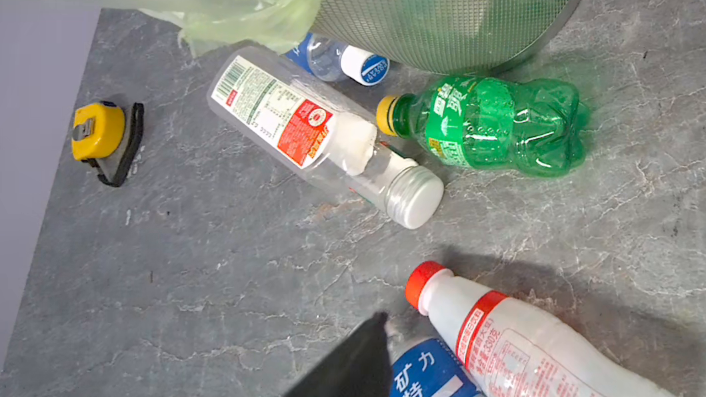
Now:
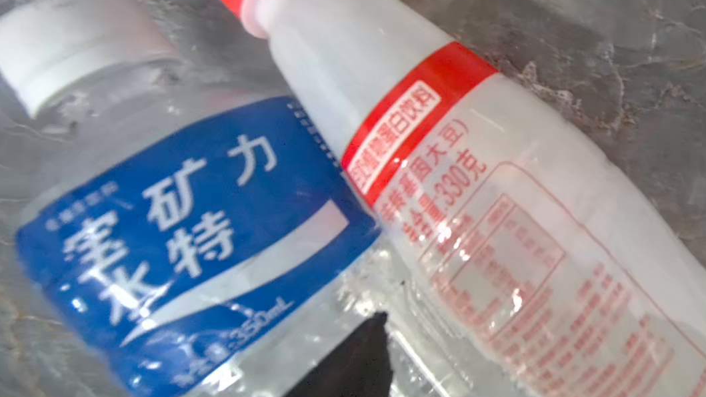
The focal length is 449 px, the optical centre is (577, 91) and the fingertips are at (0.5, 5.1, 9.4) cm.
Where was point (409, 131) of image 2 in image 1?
[474, 329]
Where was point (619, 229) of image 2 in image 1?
[550, 343]
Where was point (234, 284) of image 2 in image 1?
out of view
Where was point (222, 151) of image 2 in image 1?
[416, 359]
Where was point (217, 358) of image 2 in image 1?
out of view
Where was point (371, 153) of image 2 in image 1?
[463, 343]
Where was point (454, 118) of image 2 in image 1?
[489, 318]
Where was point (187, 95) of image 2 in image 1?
[402, 344]
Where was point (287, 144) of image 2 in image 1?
[437, 353]
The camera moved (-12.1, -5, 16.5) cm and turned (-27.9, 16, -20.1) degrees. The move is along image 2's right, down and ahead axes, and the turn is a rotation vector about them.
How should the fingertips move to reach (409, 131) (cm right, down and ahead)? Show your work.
In image 1: (474, 329)
Lens distortion: small
With the camera's turn undone = (474, 329) rotated by (27.9, -16, 20.1) degrees = (307, 36)
Disparity in x = 307 - 409 = -102 px
Pixels from centre = 307 - 577 = -270 px
Depth = (focal length * move right - pixels from centre * move ahead) / disparity = (449 * (-12.1) - (-270) * 16.5) / (-102) = (-5432.9 - (-4455)) / (-102) = -977.9 / (-102) = 9.6 cm
Right of the camera = (x - centre x) * depth / focal length = (409 - 577) * 9.6 / 449 = -3.6 cm
Down from the camera = (y - centre y) * depth / focal length = (131 - 91) * 9.6 / 449 = 0.9 cm
Offset = (right, down, depth) - fingertips = (-3.6, 0.9, 9.6) - (0.5, 5.1, 9.4) = (-4.1, -4.2, 0.2) cm
Is that point where the fingertips would close? no
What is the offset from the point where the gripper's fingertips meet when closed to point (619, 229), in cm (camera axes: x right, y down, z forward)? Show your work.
In image 1: (550, 343)
Lens distortion: small
With the camera's turn undone = (550, 343) rotated by (27.9, -16, 20.1) degrees = (385, 69)
Disparity in x = 385 - 619 = -234 px
Pixels from centre = 385 - 577 = -192 px
Depth = (focal length * move right - pixels from centre * move ahead) / disparity = (449 * (-12.1) - (-192) * 16.5) / (-234) = (-5432.9 - (-3168)) / (-234) = -2264.9 / (-234) = 9.7 cm
Right of the camera ≈ 0.9 cm
Down from the camera ≈ 2.8 cm
Offset = (right, down, depth) - fingertips = (0.9, 2.8, 9.7) - (0.5, 5.1, 9.4) = (0.4, -2.3, 0.3) cm
Is that point where the fingertips would close? no
